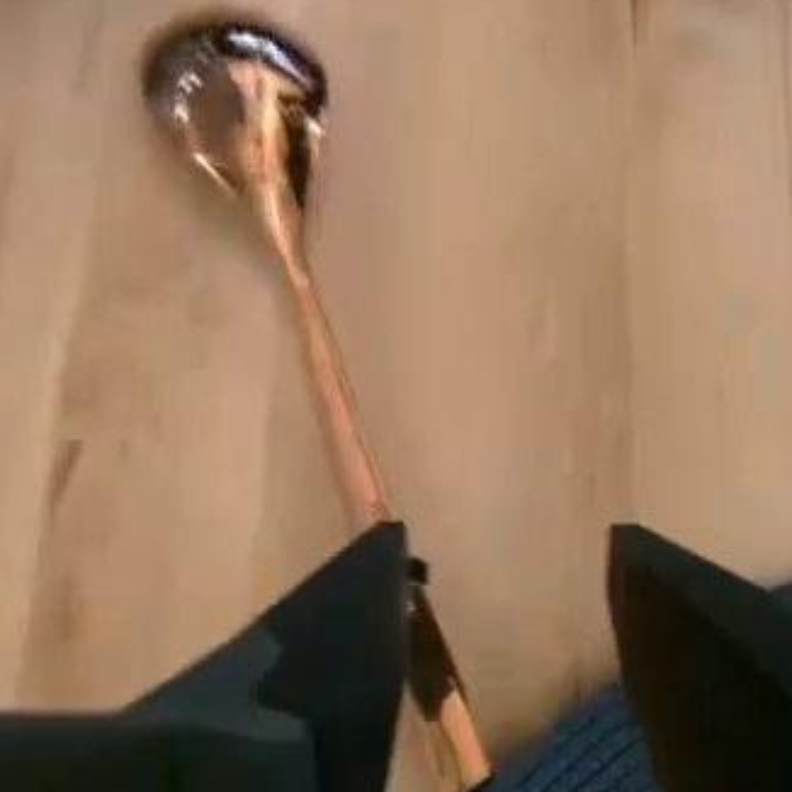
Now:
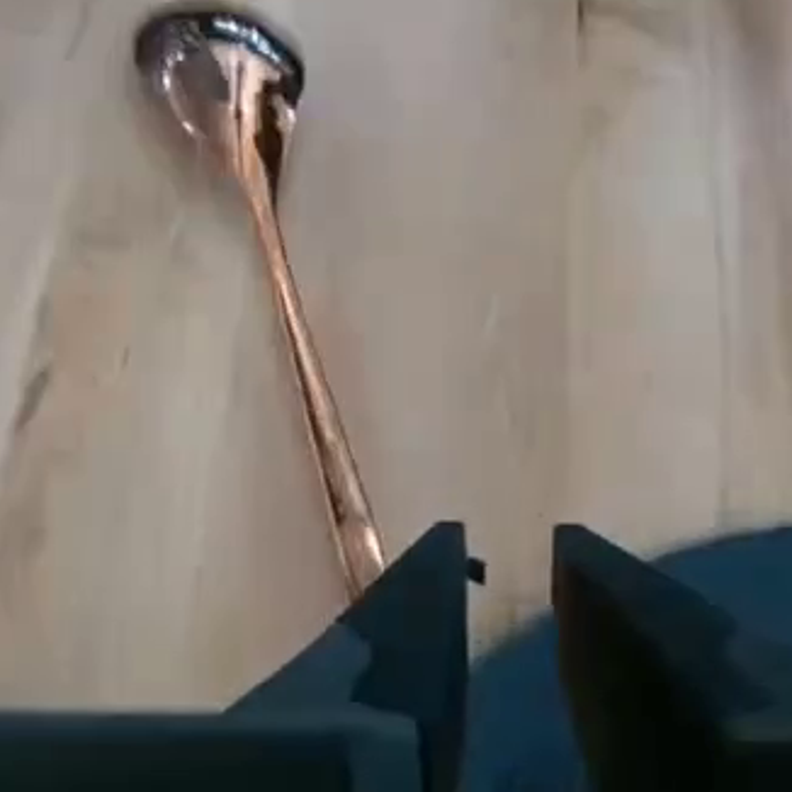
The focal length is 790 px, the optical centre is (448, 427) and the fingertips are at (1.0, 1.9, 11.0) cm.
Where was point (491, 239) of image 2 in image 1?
[537, 248]
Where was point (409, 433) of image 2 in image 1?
[456, 474]
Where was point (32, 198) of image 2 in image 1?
[47, 253]
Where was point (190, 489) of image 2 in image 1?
[232, 557]
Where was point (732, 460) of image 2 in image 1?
out of view
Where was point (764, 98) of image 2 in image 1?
out of view
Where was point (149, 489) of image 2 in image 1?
[189, 561]
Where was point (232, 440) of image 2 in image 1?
[271, 500]
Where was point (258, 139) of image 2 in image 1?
[281, 161]
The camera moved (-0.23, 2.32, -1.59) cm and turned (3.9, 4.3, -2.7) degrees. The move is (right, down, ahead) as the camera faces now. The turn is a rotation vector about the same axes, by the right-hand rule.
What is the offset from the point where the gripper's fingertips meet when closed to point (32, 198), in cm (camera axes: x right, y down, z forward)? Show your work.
Match in image 1: (47, 253)
Lens distortion: small
With the camera's turn undone = (47, 253) rotated by (-3.9, -4.3, 2.7) degrees = (-17, 282)
Shift in y = 282 - 198 = 84 px
Pixels from centre = 282 - 427 = -145 px
Depth = (focal length * move down - pixels from centre * move ahead) / shift = (790 * 2.32 - (-145) * (-1.59)) / 84 = (1832.8 - 230.55) / 84 = 1602.25 / 84 = 19.1 cm
Right of the camera = (x - centre x) * depth / focal length = (32 - 448) * 19.1 / 790 = -10.1 cm
Down from the camera = (y - centre y) * depth / focal length = (198 - 427) * 19.1 / 790 = -5.5 cm
From the fingertips = (right, down, depth) - fingertips = (-10.1, -5.5, 19.1) - (1.0, 1.9, 11.0) = (-11.1, -7.4, 8.1) cm
Between the fingers? no
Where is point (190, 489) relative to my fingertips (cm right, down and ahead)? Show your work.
Match in image 1: (232, 557)
Lens distortion: small
With the camera's turn undone = (232, 557) rotated by (-3.9, -4.3, 2.7) degrees = (156, 605)
Shift in y = 605 - 489 = 116 px
Pixels from centre = 605 - 427 = 178 px
Depth = (focal length * move down - pixels from centre * move ahead) / shift = (790 * 2.32 - 178 * (-1.59)) / 116 = (1832.8 - (-283.02)) / 116 = 2115.82 / 116 = 18.2 cm
Right of the camera = (x - centre x) * depth / focal length = (190 - 448) * 18.2 / 790 = -5.9 cm
Down from the camera = (y - centre y) * depth / focal length = (489 - 427) * 18.2 / 790 = 1.4 cm
From the fingertips = (right, down, depth) - fingertips = (-5.9, 1.4, 18.2) - (1.0, 1.9, 11.0) = (-6.9, -0.5, 7.2) cm
Between the fingers? no
